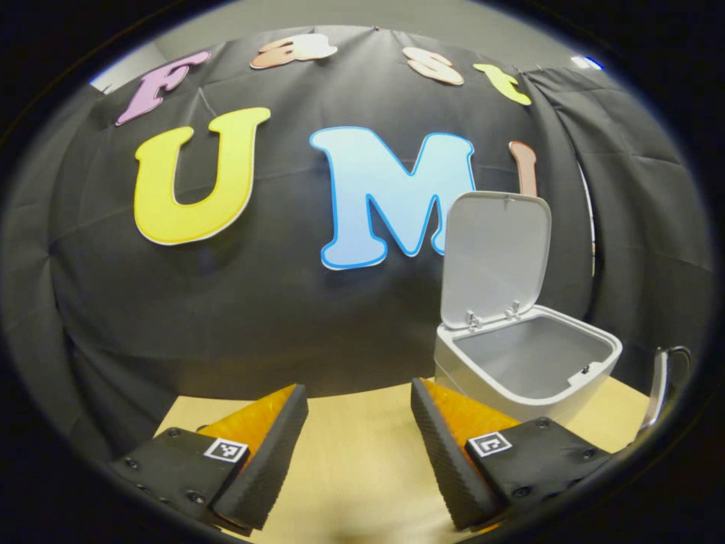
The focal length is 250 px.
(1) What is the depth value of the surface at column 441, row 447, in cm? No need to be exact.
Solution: 7
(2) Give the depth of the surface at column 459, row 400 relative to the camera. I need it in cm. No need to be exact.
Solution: 10
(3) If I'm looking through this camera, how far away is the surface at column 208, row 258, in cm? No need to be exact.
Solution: 38
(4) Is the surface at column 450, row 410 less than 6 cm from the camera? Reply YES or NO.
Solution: NO
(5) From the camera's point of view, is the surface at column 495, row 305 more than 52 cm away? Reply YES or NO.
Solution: NO
